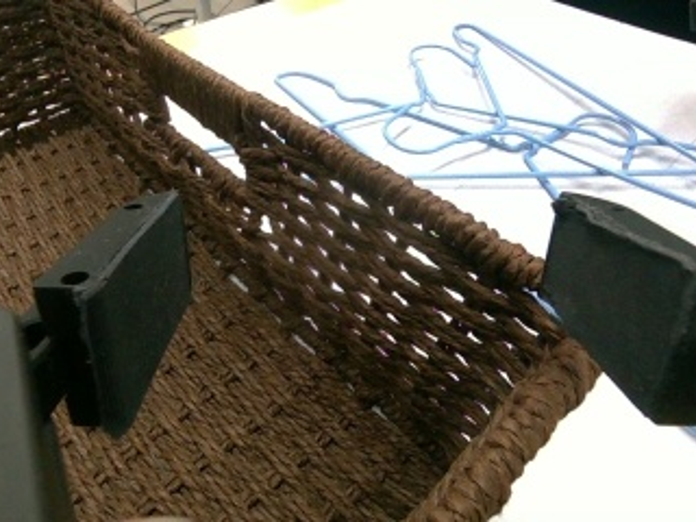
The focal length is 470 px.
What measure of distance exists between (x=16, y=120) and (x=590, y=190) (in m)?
0.41

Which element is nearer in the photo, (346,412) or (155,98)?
(346,412)

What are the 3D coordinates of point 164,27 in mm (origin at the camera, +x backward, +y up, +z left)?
(-1933, 972, 763)

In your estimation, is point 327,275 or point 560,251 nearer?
point 560,251

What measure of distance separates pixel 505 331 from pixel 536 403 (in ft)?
0.15

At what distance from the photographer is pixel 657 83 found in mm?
443

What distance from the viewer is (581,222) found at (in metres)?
0.09

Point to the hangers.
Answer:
[529,157]

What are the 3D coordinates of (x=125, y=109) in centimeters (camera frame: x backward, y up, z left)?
(-28.0, 9.1, 13.4)

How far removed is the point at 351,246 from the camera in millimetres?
174

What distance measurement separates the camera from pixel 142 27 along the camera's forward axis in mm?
227

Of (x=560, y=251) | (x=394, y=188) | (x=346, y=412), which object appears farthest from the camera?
(x=346, y=412)

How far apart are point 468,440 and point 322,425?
64 millimetres

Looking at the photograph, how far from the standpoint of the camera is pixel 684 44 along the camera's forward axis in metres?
0.50

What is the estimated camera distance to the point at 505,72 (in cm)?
44.8

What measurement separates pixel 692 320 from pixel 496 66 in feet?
1.46

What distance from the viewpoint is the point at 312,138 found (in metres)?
0.16

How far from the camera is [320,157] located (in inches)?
6.42
